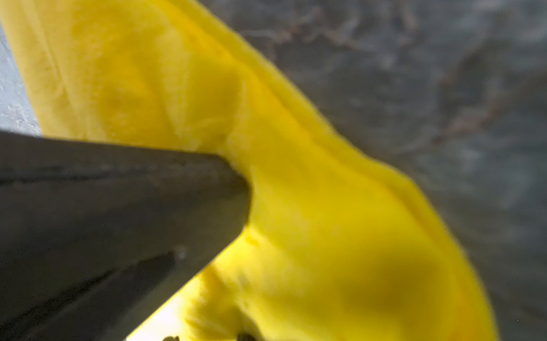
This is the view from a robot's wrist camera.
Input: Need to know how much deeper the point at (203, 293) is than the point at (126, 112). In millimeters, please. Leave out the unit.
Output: 22
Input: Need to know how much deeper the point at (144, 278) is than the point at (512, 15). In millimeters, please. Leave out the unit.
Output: 21
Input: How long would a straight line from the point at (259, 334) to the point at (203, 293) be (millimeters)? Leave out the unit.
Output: 18
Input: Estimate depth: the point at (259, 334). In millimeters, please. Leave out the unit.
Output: 82
